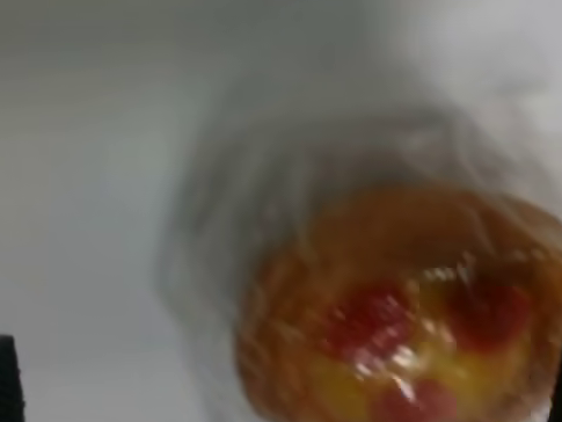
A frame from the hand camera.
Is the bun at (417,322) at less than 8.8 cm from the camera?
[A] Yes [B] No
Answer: [B]
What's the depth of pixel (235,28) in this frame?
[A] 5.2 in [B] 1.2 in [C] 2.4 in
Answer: [A]
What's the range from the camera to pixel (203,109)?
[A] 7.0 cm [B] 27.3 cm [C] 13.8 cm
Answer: [C]
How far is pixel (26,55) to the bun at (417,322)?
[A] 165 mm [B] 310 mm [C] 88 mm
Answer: [C]
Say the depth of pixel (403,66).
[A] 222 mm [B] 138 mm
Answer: [B]
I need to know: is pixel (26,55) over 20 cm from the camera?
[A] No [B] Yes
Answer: [A]
